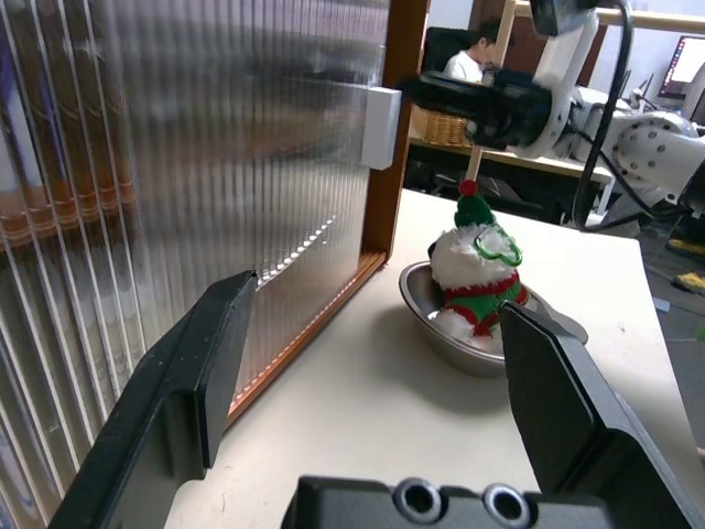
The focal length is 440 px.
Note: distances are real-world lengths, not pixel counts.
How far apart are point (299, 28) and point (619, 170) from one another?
28.7 cm

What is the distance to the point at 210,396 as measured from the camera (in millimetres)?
71

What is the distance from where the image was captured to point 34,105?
0.118 meters

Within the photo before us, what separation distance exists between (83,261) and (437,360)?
0.280 meters

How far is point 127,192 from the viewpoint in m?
0.154

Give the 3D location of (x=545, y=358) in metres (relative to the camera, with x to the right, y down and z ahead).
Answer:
(0.039, 0.019, 0.086)

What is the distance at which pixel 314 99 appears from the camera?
0.817ft

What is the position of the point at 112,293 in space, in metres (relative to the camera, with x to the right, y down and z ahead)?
(-0.089, 0.011, 0.161)

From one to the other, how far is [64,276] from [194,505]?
0.154 metres

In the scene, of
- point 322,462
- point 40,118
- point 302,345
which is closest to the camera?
point 40,118

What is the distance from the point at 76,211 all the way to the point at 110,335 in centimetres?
5.2

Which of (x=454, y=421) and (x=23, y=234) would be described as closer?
(x=23, y=234)

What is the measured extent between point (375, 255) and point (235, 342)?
1.238 feet

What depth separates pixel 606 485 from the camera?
2.80 inches

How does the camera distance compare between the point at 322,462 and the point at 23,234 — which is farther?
the point at 322,462

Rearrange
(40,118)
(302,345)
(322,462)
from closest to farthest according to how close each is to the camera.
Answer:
(40,118), (322,462), (302,345)

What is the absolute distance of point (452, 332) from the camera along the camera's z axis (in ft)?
1.111

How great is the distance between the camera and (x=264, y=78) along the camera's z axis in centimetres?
20.4

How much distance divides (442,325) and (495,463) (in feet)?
0.351

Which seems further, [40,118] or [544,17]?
[544,17]

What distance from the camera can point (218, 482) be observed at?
244mm

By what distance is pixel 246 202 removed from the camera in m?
0.220

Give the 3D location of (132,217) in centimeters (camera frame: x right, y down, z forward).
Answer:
(-8.1, -1.8, 15.9)
